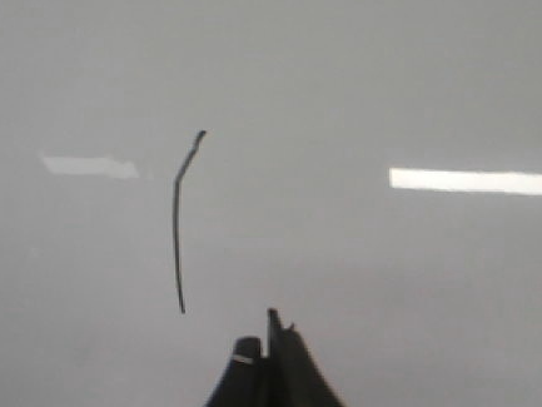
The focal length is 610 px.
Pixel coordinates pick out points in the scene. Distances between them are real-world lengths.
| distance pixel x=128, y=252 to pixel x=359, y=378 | 17.7 cm |
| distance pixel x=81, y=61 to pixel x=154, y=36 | 5.8 cm |
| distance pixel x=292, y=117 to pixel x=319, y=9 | 7.1 cm |
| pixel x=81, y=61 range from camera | 44.4 cm |
